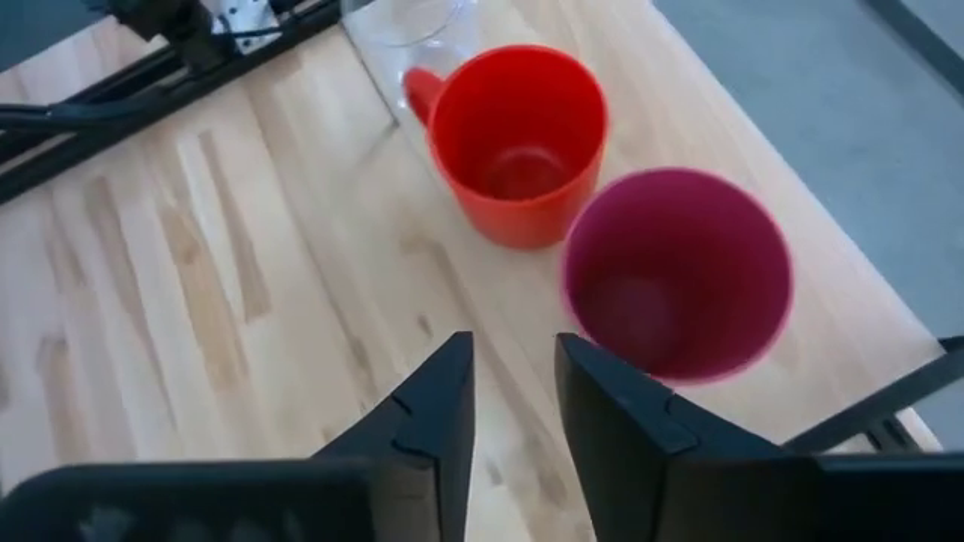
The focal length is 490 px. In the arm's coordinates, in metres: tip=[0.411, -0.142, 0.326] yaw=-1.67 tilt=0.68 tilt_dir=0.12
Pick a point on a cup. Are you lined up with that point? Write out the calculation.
Cup: at (509, 115)
Going straight down, the gripper lands at: (559, 405)
Error right in the picture ≈ -0.017 m
Error up in the picture ≈ 0.153 m
Picture right, in the arm's axes = (cos(yaw), sin(yaw)) = (cos(-1.67), sin(-1.67)) = (-0.099, -0.995)
Picture up, in the arm's axes = (-sin(yaw), cos(yaw)) = (0.995, -0.099)
Move = error right · picture right + error up · picture up = -0.017 · (-0.099, -0.995) + 0.153 · (0.995, -0.099) = (0.154, 0.002) m
Target = tip + move = (0.411, -0.142) + (0.154, 0.002) = (0.565, -0.140) m
Length of the move = √(0.154² + 0.002²) = 0.154 m
Lined up (within 0.02 m)? 0.154 ≥ 0.02, so no
